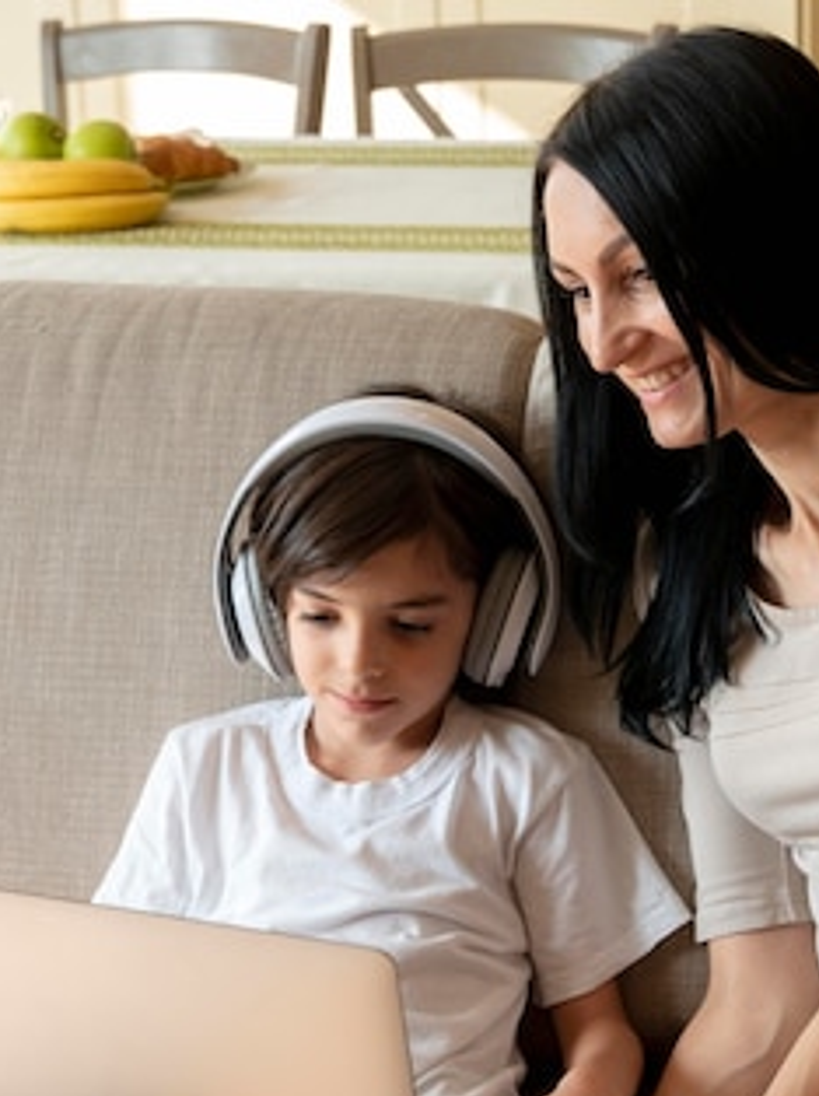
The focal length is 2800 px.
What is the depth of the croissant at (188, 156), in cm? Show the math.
Edges: (138, 161), (240, 161)
Actual size ≈ 12.1 cm
Apparent size = 240 − 138 = 102 px
Depth = focal length × actual size ÷ apparent size = 2800 × 12.1 ÷ 102 = 332.2 cm
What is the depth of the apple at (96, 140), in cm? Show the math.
Edges: (66, 140), (135, 143)
Actual size ≈ 8.0 cm
Apparent size = √((135 − 66)² + (143 − 140)²) = 69 px
Depth = focal length × actual size ÷ apparent size = 2800 × 8.0 ÷ 69 = 324.6 cm
